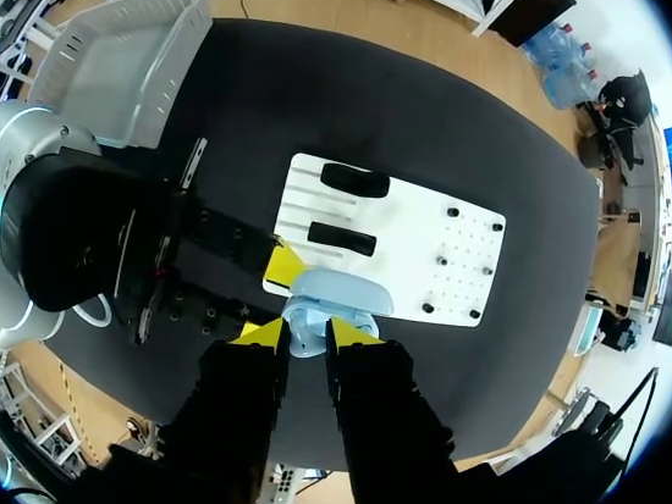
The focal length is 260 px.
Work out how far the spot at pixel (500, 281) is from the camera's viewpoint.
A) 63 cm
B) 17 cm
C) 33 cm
C
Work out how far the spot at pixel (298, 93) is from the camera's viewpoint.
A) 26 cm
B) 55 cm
A
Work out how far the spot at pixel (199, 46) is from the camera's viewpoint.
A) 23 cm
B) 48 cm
A
